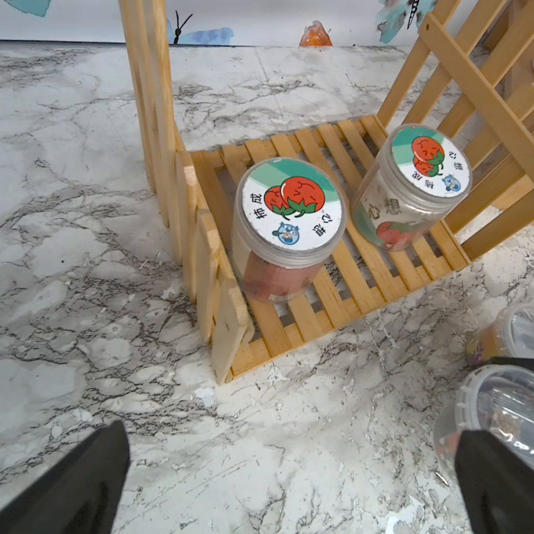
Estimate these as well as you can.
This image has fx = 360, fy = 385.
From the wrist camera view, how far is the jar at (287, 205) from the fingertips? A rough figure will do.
Distance is 18 cm.
